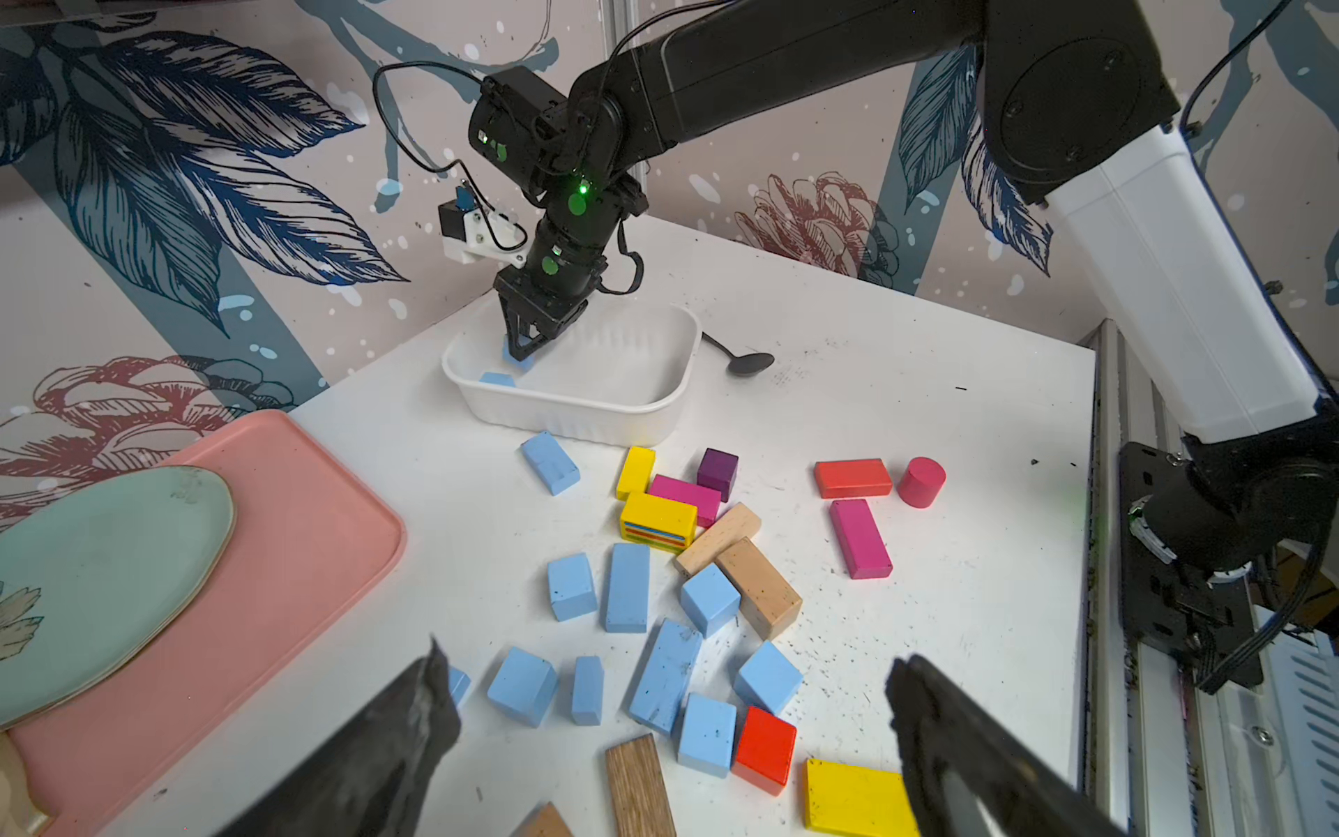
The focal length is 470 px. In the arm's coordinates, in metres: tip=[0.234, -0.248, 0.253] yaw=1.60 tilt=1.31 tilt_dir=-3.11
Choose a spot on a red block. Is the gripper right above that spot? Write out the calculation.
Red block: pixel (764, 754)
Spot straight below the gripper: below the image
Offset right in the image ≈ 0.049 m
Offset up in the image ≈ 0.037 m
Image right, in the arm's axes = (cos(yaw), sin(yaw)) = (cos(1.60), sin(1.60)) = (-0.029, 1.000)
Image up, in the arm's axes = (-sin(yaw), cos(yaw)) = (-1.000, -0.029)
Move = offset right × image right + offset up × image up = 0.049 × (-0.029, 1.000) + 0.037 × (-1.000, -0.029) = (-0.038, 0.048) m
Target = tip + move = (0.234, -0.248) + (-0.038, 0.048) = (0.196, -0.200) m
Distance to move = √((-0.038)² + 0.048²) = 0.061 m
Lined up (within 0.02 m)? 0.061 ≥ 0.02, so no
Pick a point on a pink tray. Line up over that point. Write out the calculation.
Pink tray: pixel (318, 536)
Spot straight below the gripper: below the image
Offset right in the image ≈ -0.299 m
Offset up in the image ≈ 0.190 m
Image right, in the arm's axes = (cos(yaw), sin(yaw)) = (cos(1.60), sin(1.60)) = (-0.029, 1.000)
Image up, in the arm's axes = (-sin(yaw), cos(yaw)) = (-1.000, -0.029)
Move = offset right × image right + offset up × image up = -0.299 × (-0.029, 1.000) + 0.190 × (-1.000, -0.029) = (-0.181, -0.305) m
Target = tip + move = (0.234, -0.248) + (-0.181, -0.305) = (0.053, -0.553) m
Distance to move = √((-0.181)² + (-0.305)²) = 0.355 m
Lined up already (within 0.02 m)? 0.355 ≥ 0.02, so no
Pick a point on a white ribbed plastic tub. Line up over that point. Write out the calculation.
White ribbed plastic tub: pixel (583, 402)
Spot straight below the gripper: below the image
Offset right in the image ≈ -0.077 m
Offset up in the image ≈ 0.273 m
Image right, in the arm's axes = (cos(yaw), sin(yaw)) = (cos(1.60), sin(1.60)) = (-0.029, 1.000)
Image up, in the arm's axes = (-sin(yaw), cos(yaw)) = (-1.000, -0.029)
Move = offset right × image right + offset up × image up = -0.077 × (-0.029, 1.000) + 0.273 × (-1.000, -0.029) = (-0.271, -0.085) m
Target = tip + move = (0.234, -0.248) + (-0.271, -0.085) = (-0.037, -0.333) m
Distance to move = √((-0.271)² + (-0.085)²) = 0.284 m
Lined up already (within 0.02 m)? 0.284 ≥ 0.02, so no
